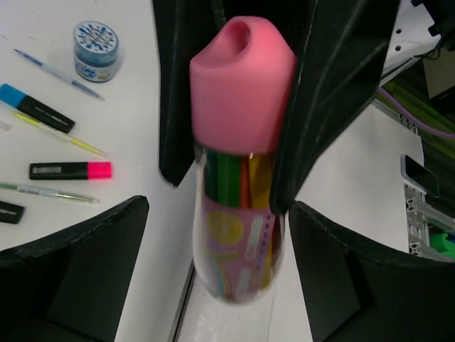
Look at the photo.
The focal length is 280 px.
1. How much further along its pointing direction must the tool tip go to reach the level of the blue-cap marker near x=11, y=96, in mm? Roughly is fine. Spell it out.
Two hundred fifty-one millimetres
2. How far do the fingertips need to slide left or right to match up with the blue-cap marker near x=11, y=96, in mm? Roughly is fine. Spell it out.
Three hundred five millimetres left
3. What's the straight-line gap from fingertip to the thin yellow pen, in mm? Roughly is fine. Spell it out.
Three hundred sixty-eight millimetres
4. from the fingertips, is the pink-cap marker near x=84, y=170 under 230 millimetres away
No
